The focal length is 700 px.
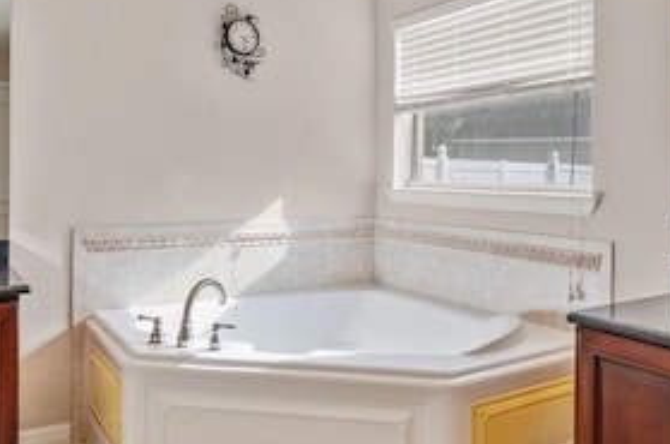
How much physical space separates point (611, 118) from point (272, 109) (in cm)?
177

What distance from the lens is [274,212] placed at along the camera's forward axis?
3.72m

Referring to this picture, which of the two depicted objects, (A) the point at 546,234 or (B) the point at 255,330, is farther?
(B) the point at 255,330

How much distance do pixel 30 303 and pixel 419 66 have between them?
217 cm

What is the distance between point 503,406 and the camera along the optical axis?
2383 mm

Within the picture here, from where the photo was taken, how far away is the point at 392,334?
11.7 feet

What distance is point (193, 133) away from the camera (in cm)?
348

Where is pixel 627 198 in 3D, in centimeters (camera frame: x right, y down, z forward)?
(110, -9, 254)

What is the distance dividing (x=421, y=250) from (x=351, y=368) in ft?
4.55

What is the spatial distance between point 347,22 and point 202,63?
2.92 feet

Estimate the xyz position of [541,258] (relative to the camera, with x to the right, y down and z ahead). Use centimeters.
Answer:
(88, 15, 291)

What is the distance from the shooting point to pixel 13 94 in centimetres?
306

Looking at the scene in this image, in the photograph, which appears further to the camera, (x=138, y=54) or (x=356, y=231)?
(x=356, y=231)

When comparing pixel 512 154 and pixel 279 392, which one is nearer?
pixel 279 392

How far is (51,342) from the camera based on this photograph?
3.24 m

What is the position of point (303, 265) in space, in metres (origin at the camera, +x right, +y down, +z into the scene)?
(-0.15, 0.22, 3.80)

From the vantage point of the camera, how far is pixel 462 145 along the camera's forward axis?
11.5 ft

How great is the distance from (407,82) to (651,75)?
61.4 inches

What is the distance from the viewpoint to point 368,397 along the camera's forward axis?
7.66 feet

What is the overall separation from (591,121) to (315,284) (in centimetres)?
176

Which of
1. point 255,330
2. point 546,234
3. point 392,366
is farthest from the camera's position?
point 255,330

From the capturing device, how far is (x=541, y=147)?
300 cm

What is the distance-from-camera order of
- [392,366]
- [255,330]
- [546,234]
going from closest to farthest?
[392,366], [546,234], [255,330]
